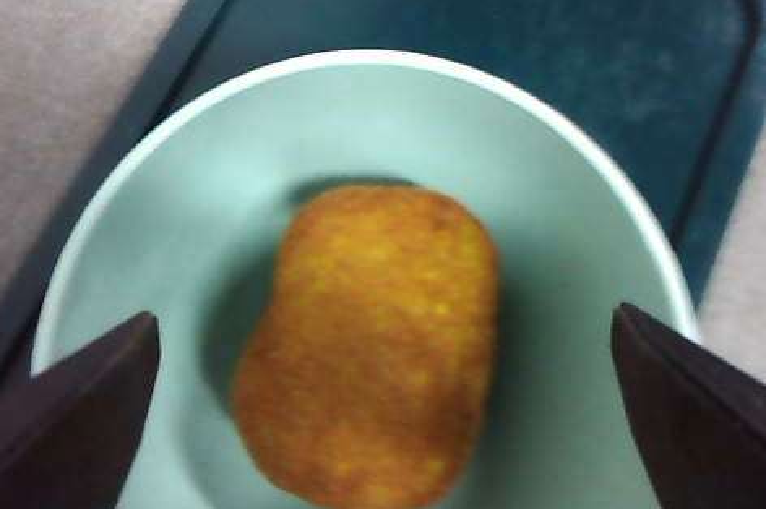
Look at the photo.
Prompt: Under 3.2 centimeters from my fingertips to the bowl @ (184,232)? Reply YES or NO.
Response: NO

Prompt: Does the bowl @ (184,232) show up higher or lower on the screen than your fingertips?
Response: higher

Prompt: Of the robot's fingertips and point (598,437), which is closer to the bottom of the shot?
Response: point (598,437)

